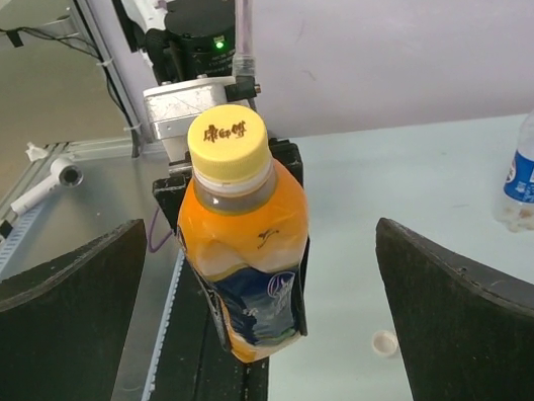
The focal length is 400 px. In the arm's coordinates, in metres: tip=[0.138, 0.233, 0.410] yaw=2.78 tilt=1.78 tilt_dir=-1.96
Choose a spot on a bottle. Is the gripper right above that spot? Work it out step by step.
Bottle: pixel (244, 209)
Where the gripper would land: below the picture
Offset right in the picture ≈ -0.007 m
Offset up in the picture ≈ 0.010 m
Picture right, in the arm's axes = (cos(yaw), sin(yaw)) = (cos(2.78), sin(2.78)) = (-0.935, 0.354)
Picture up, in the arm's axes = (-sin(yaw), cos(yaw)) = (-0.354, -0.935)
Move = offset right · picture right + offset up · picture up = -0.007 · (-0.935, 0.354) + 0.010 · (-0.354, -0.935) = (0.003, -0.012) m
Target = tip + move = (0.138, 0.233) + (0.003, -0.012) = (0.141, 0.221) m
Distance to move = √(0.003² + (-0.012)²) = 0.012 m
Lined up (within 0.02 m)? 0.012 < 0.02, so yes
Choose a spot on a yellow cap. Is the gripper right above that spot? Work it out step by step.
Yellow cap: pixel (229, 135)
Where the gripper would land: below the picture
Offset right in the picture ≈ -0.008 m
Offset up in the picture ≈ 0.018 m
Picture right, in the arm's axes = (cos(yaw), sin(yaw)) = (cos(2.78), sin(2.78)) = (-0.935, 0.354)
Picture up, in the arm's axes = (-sin(yaw), cos(yaw)) = (-0.354, -0.935)
Move = offset right · picture right + offset up · picture up = -0.008 · (-0.935, 0.354) + 0.018 · (-0.354, -0.935) = (0.001, -0.020) m
Target = tip + move = (0.138, 0.233) + (0.001, -0.020) = (0.139, 0.213) m
Distance to move = √(0.001² + (-0.020)²) = 0.02002 m
Lined up (within 0.02 m)? 0.02002 ≥ 0.02, so no
